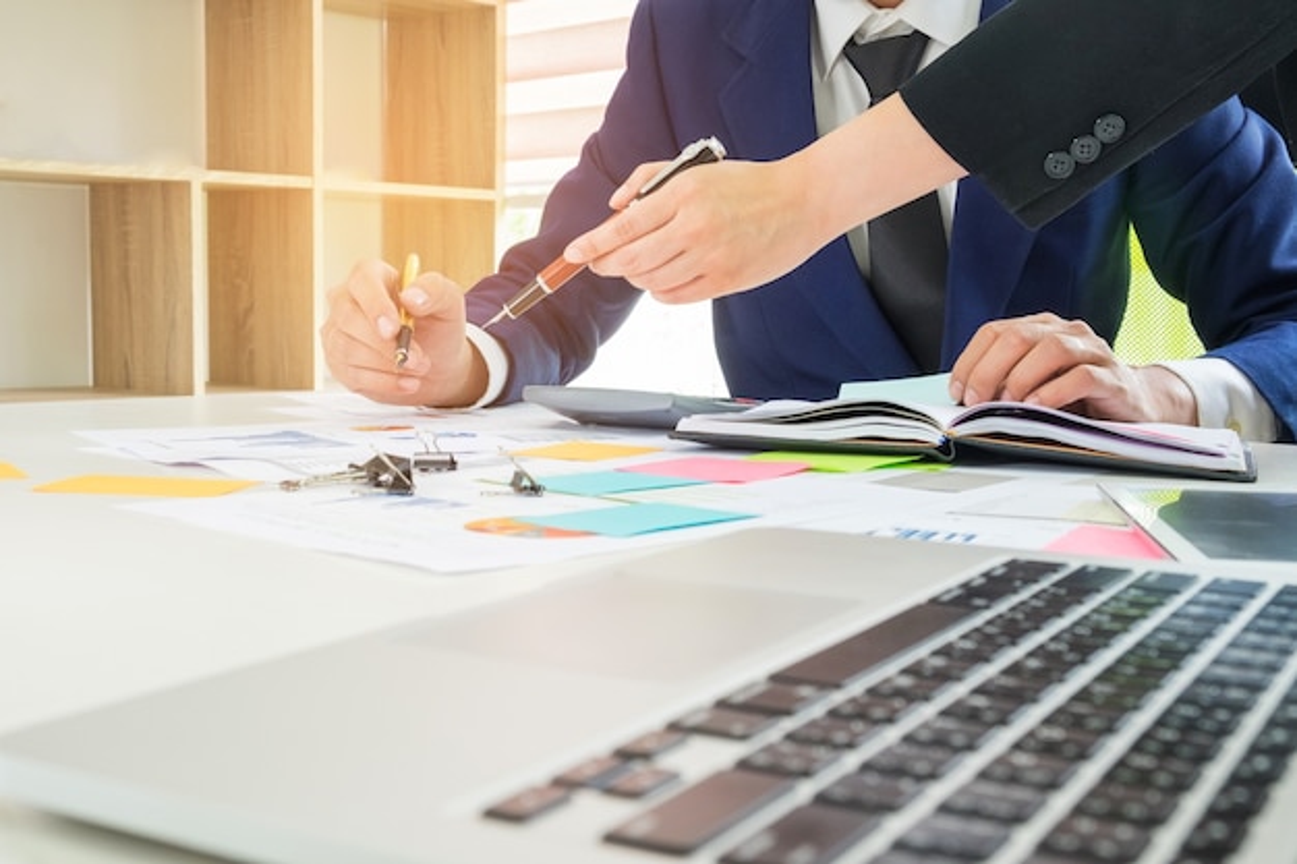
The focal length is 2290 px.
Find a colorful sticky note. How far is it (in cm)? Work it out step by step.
Position in the image: (146, 485)
Endpoints: (36, 487), (253, 485)
Size in pixels = sqrt((253 - 36)**2 + (487 - 485)**2) = 217 px
Physical size ~ 9.2 cm
Distance = focal length * physical size / size in pixels = 2290 * 9.2 / 217 = 97.1 cm
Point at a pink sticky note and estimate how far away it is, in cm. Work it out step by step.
Position in the image: (719, 469)
Endpoints: (620, 469), (804, 469)
Size in pixels = 804 - 620 = 184 px
Physical size ~ 8.4 cm
Distance = focal length * physical size / size in pixels = 2290 * 8.4 / 184 = 104.5 cm
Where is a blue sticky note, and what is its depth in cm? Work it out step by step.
Position in the image: (637, 519)
Endpoints: (527, 521), (751, 514)
Size in pixels = sqrt((751 - 527)**2 + (521 - 514)**2) = 224 px
Physical size ~ 8.6 cm
Distance = focal length * physical size / size in pixels = 2290 * 8.6 / 224 = 87.9 cm
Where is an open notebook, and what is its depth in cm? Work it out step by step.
Position in the image: (970, 429)
Endpoints: (684, 417), (1248, 450)
Size in pixels = sqrt((1248 - 684)**2 + (450 - 417)**2) = 565 px
Physical size ~ 26.4 cm
Distance = focal length * physical size / size in pixels = 2290 * 26.4 / 565 = 107.0 cm
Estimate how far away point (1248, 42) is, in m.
0.988
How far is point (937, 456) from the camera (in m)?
1.085
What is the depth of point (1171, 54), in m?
1.003
